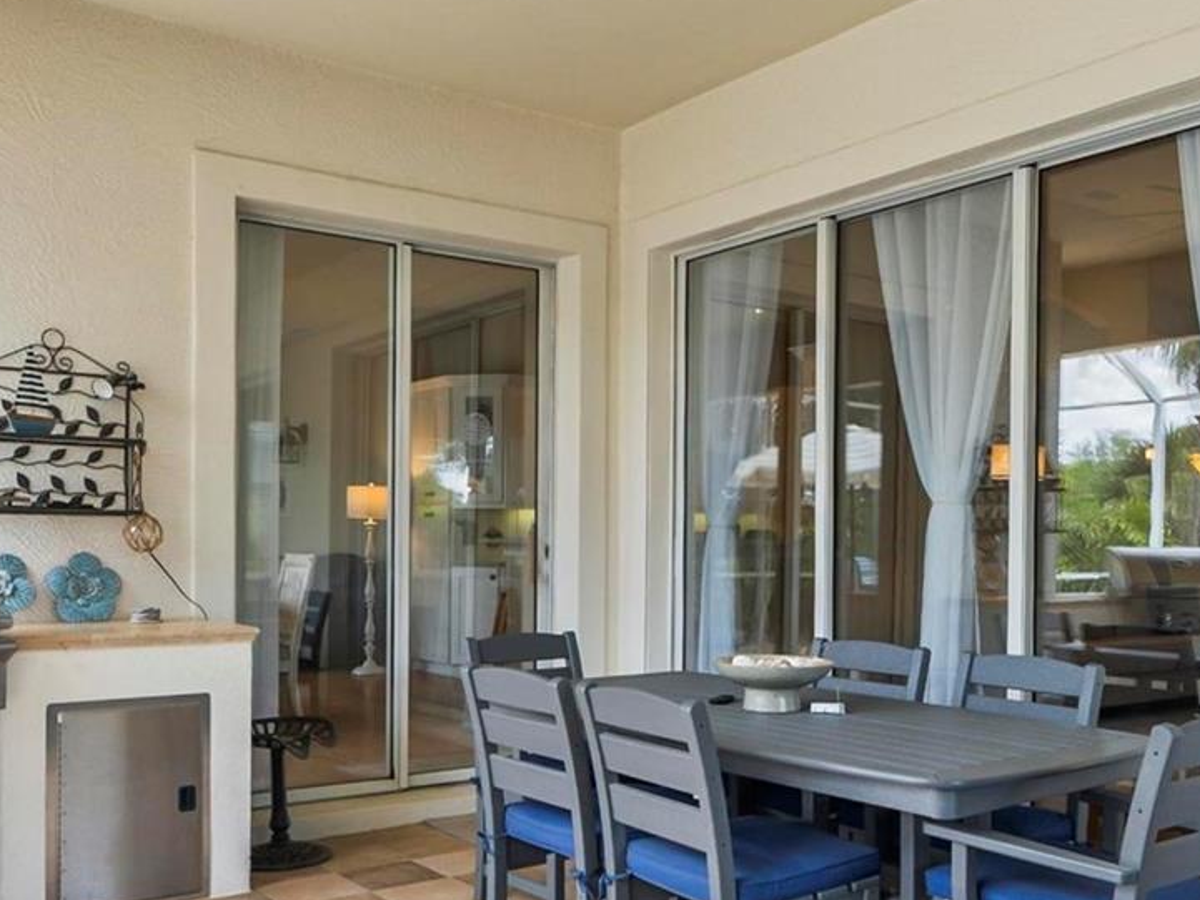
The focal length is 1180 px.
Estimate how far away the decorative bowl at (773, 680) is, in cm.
358.6
